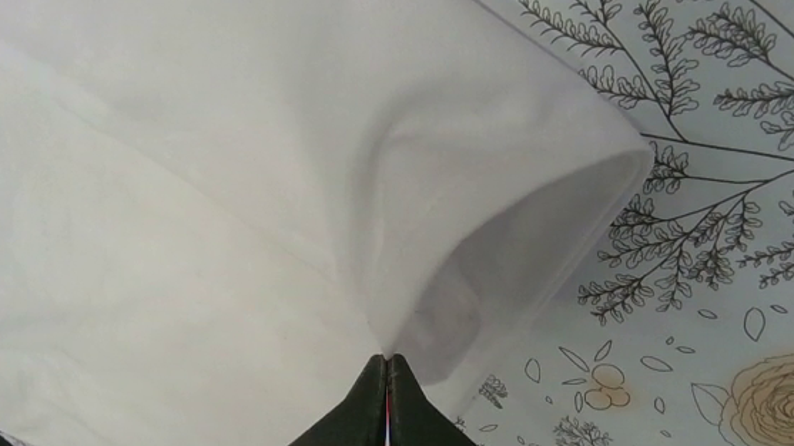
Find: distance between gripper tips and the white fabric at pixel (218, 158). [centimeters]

9.4

